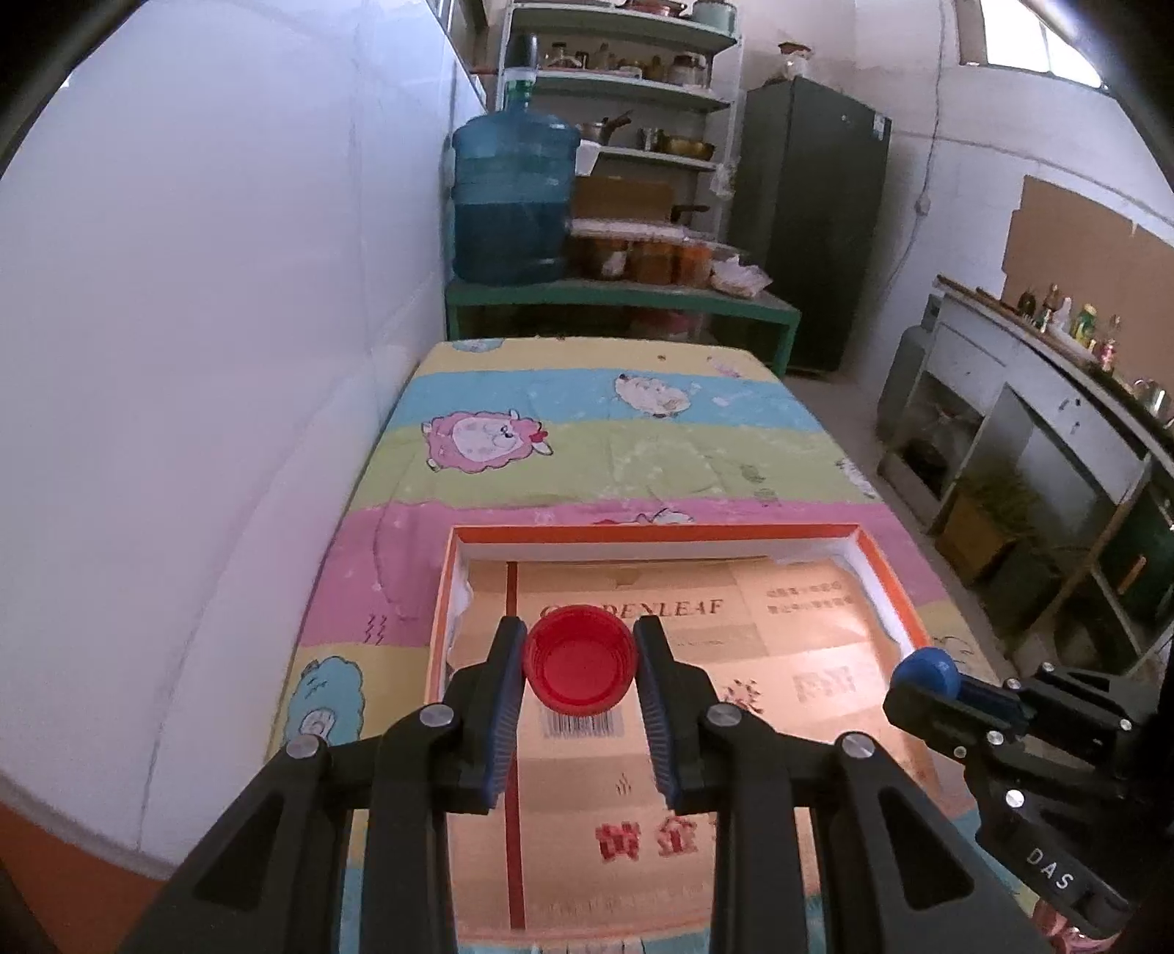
**Question:** camera-relative depth of the shallow orange-rimmed box near (797, 617) versus the red bottle cap near (577, 654): farther or closer?
**Answer:** farther

**Question:** Quick one: in the image, is the red bottle cap near (577, 654) right of the dark fridge near (813, 160) or left of it?
**Answer:** left

**Question:** which direction does the shallow orange-rimmed box near (797, 617) need to be dragged to reach the red bottle cap near (577, 654), right or left?
**Answer:** left

**Question:** In this gripper camera view, is the red bottle cap near (577, 654) narrow enough to fit between fingers that open to 0.018 m?
**Answer:** no

**Question:** If the dark fridge near (813, 160) were pushed to the red bottle cap near (577, 654), would it move closer to the viewer or farther from the viewer?
**Answer:** closer

**Question:** In the image, does the dark fridge near (813, 160) appear up or down from the shallow orange-rimmed box near (797, 617)?
**Answer:** up

**Question:** For reaching the dark fridge near (813, 160), does the red bottle cap near (577, 654) go up or down in the picture?
**Answer:** up

